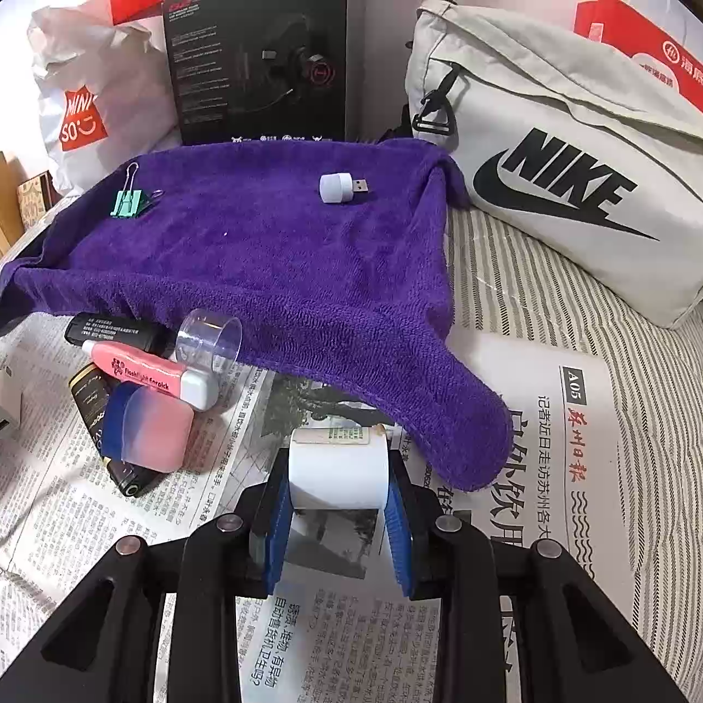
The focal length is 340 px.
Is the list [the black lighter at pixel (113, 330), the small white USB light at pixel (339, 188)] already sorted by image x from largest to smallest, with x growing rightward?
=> no
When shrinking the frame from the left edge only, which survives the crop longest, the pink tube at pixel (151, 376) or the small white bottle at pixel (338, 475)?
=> the small white bottle
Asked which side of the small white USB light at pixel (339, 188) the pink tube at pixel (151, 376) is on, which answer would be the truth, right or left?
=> left
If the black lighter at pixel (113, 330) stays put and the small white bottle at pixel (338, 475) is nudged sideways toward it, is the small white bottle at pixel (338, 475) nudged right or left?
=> left
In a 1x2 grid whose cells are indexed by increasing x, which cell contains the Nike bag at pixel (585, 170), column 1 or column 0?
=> column 1
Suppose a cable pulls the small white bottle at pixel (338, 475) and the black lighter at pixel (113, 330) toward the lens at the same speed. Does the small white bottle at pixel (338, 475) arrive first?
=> yes
